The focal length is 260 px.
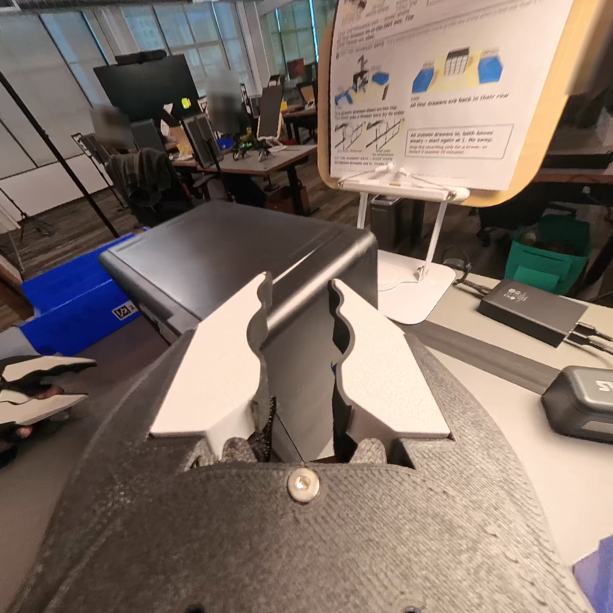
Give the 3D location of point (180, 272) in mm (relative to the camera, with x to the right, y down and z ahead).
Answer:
(-108, -29, 224)

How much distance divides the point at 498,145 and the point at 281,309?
339 millimetres

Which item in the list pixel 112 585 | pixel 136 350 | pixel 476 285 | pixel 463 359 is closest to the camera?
pixel 112 585

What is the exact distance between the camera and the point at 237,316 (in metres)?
0.101

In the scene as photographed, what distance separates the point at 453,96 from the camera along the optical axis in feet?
1.045

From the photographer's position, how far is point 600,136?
1190 millimetres

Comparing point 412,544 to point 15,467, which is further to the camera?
point 15,467

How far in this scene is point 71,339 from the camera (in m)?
0.492

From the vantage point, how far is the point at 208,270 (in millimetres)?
216

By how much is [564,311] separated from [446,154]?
10.20 inches

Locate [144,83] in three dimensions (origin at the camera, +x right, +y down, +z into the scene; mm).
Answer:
(-2958, -4054, 4723)

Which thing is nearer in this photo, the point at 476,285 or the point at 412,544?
the point at 412,544

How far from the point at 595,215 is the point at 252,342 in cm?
274.9

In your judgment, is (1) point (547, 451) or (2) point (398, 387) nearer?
(2) point (398, 387)

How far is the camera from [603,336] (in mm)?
325

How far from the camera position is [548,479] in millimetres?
248

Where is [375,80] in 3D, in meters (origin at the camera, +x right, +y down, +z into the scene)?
(0.097, -0.321, 0.371)

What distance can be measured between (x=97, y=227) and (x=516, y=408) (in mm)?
5474

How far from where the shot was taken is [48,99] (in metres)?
4.887

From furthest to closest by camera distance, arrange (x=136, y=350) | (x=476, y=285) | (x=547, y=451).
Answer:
(x=136, y=350) → (x=476, y=285) → (x=547, y=451)

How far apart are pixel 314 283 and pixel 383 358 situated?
0.107m

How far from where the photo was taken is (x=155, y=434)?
6.2 centimetres

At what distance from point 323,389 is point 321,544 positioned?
20.3 cm
